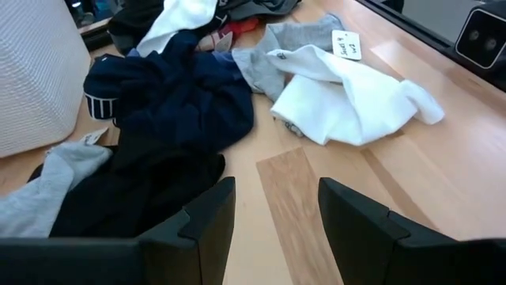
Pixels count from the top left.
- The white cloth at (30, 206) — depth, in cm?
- about 19.3 cm
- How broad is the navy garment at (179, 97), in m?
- about 0.178 m
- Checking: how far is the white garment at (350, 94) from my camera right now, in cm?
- about 21.4 cm
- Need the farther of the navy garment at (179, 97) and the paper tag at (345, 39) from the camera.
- the paper tag
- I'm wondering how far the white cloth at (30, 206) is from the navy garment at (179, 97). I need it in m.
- about 0.150 m
